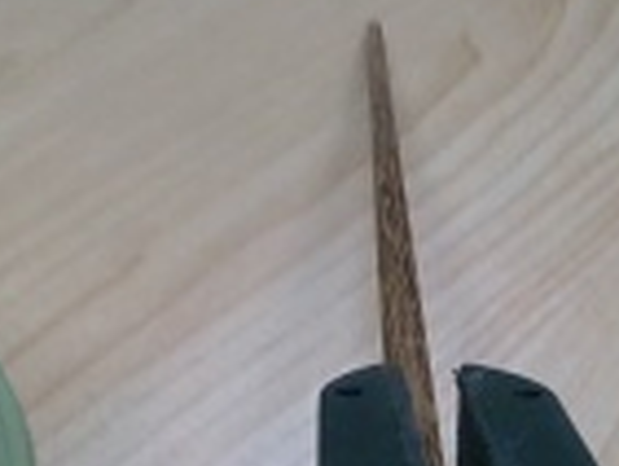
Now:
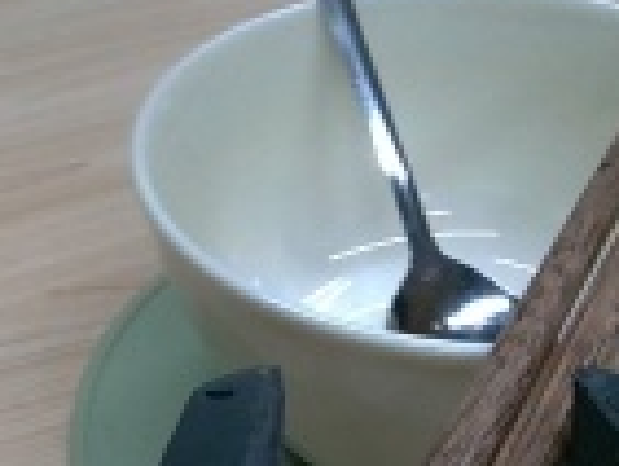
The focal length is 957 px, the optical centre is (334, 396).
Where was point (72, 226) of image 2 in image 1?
out of view
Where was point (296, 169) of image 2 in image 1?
out of view
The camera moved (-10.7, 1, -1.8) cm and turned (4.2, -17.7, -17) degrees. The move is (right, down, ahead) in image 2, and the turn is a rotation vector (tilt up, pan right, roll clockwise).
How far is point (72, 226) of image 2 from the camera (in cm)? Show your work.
Match in image 1: out of view, so can't triangulate
Estimated depth ≈ 26.8 cm
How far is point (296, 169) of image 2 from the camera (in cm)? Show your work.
Match in image 1: out of view, so can't triangulate
Estimated depth ≈ 21.3 cm
